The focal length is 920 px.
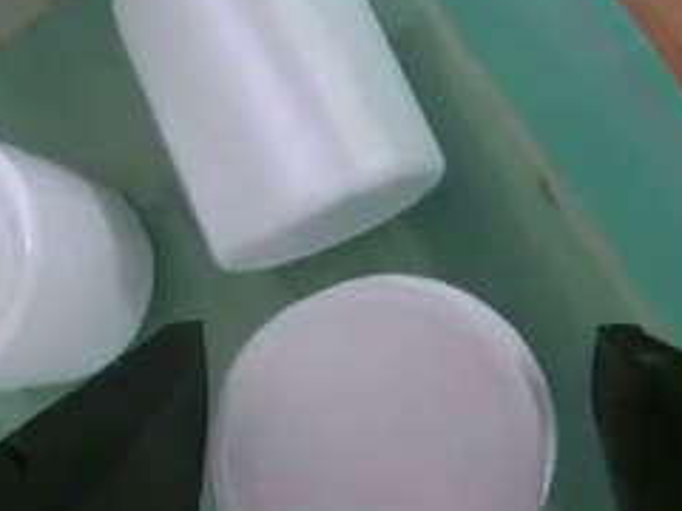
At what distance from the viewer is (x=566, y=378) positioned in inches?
6.40

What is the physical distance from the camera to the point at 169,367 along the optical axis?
3.64 inches

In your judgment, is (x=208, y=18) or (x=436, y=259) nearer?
(x=208, y=18)

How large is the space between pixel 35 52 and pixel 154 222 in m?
0.04

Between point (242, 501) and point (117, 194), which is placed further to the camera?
point (117, 194)

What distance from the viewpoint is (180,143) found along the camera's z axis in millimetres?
142

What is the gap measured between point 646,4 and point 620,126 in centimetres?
2.3

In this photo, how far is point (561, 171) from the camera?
0.546 ft

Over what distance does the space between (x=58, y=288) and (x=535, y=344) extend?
0.268ft

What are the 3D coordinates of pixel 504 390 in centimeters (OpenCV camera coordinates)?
(1.7, 1.4, 9.7)

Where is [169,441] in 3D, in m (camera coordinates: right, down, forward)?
(-0.016, 0.017, 0.087)

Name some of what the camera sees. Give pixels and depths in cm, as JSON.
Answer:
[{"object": "upright pill bottle", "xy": [382, 449], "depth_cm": 9.7}]

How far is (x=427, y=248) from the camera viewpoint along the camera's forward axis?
0.553 feet

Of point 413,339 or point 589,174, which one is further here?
point 589,174

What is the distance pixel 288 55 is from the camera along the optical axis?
0.447 ft

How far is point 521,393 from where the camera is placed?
3.80 inches

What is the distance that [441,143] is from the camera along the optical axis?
16.9 centimetres

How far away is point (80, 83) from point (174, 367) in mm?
106
